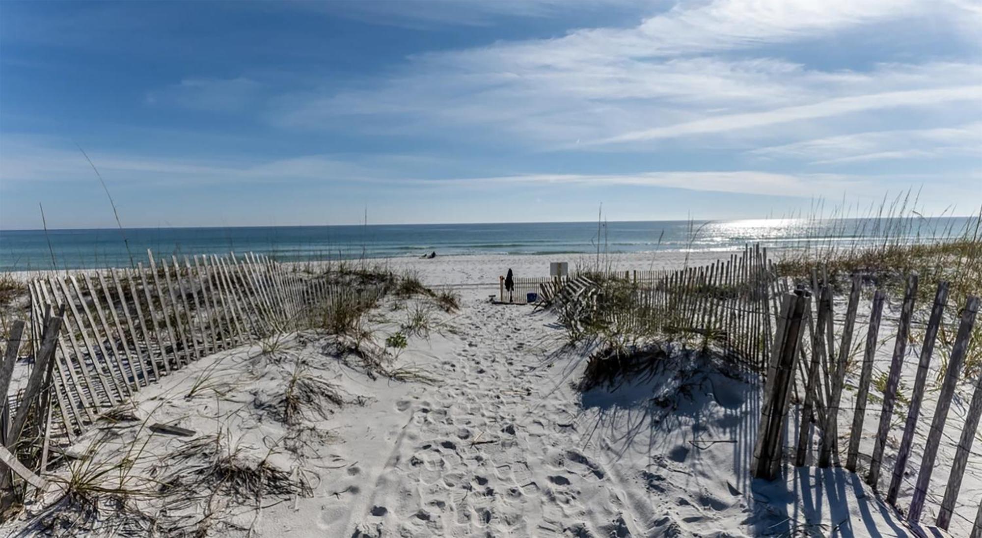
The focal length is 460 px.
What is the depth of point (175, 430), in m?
3.492
